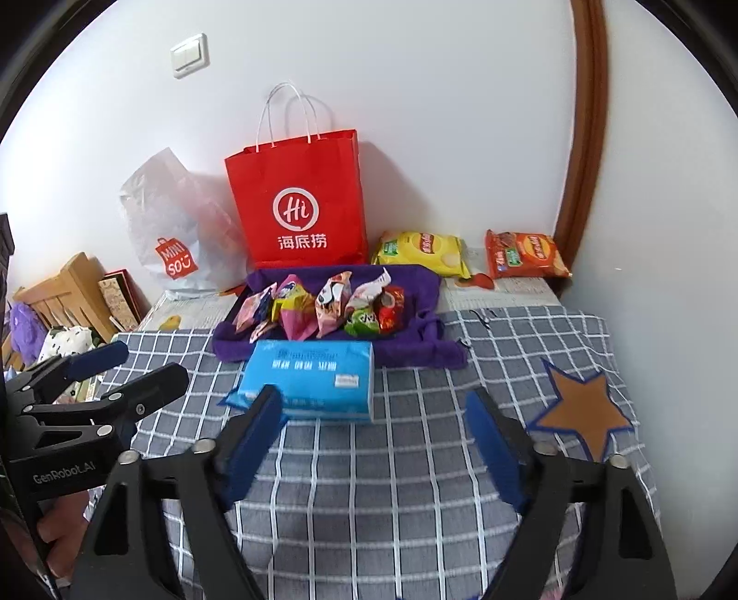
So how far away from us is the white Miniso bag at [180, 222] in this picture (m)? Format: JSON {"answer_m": 0.412}
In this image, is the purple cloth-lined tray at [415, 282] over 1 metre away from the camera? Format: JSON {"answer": false}
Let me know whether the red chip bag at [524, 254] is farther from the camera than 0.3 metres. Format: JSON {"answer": true}
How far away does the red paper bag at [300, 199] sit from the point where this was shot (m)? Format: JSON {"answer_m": 0.445}
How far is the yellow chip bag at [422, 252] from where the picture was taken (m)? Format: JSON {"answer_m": 0.540}
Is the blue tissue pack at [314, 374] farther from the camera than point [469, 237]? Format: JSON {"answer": false}
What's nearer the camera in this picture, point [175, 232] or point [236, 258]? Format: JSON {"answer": "point [175, 232]"}
